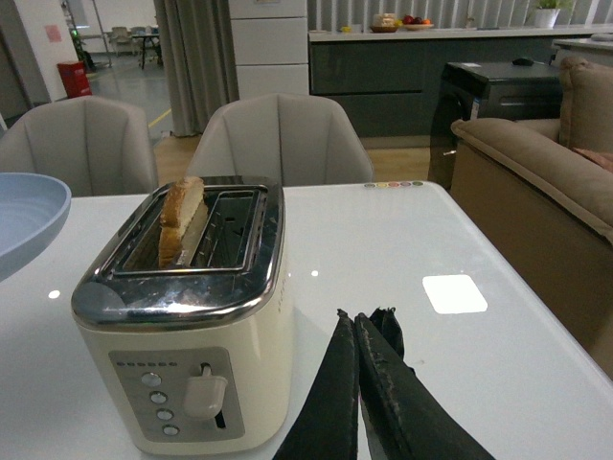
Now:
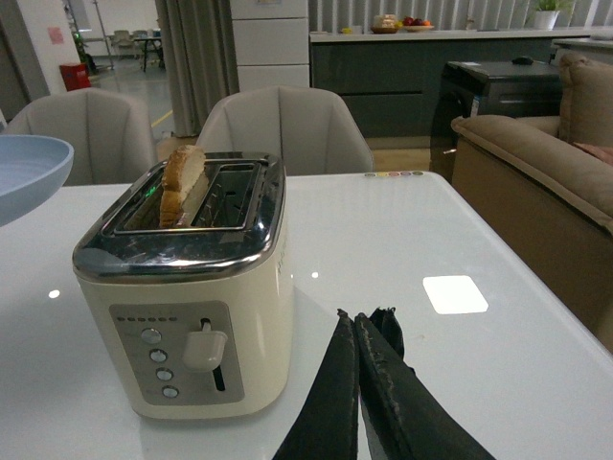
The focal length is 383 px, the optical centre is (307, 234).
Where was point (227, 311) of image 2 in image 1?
[227, 356]
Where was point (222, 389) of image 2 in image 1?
[223, 427]
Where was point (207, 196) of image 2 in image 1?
[206, 228]
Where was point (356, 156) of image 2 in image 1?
[356, 164]
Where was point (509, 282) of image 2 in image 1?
[509, 301]
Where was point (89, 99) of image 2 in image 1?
[87, 108]
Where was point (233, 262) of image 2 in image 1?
[233, 308]
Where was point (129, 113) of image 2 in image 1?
[128, 121]
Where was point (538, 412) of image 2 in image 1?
[538, 442]
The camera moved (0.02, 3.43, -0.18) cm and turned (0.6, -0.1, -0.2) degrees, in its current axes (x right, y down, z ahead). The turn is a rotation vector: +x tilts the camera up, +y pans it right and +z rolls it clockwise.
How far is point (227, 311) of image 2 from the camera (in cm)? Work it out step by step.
Same point in image 1: (227, 356)
Lens distortion: small
With the camera's turn undone = (227, 356) rotated by (-0.6, 0.1, 0.2) degrees = (227, 360)
Shift in y = 360 - 311 = 49 px
Pixels from centre = 360 - 234 = 126 px
Depth = (focal length * move down - pixels from centre * move ahead) / shift = (383 * 3.43 - 126 * (-0.18)) / 49 = (1313.69 - (-22.68)) / 49 = 1336.37 / 49 = 27.3 cm
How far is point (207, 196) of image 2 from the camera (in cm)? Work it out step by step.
Same point in image 1: (206, 228)
Lens distortion: small
With the camera's turn undone = (206, 228) rotated by (-0.6, 0.1, 0.2) degrees = (207, 232)
Shift in y = 232 - 196 = 36 px
Pixels from centre = 232 - 234 = -2 px
Depth = (focal length * move down - pixels from centre * move ahead) / shift = (383 * 3.43 - (-2) * (-0.18)) / 36 = (1313.69 - 0.36) / 36 = 1313.33 / 36 = 36.5 cm
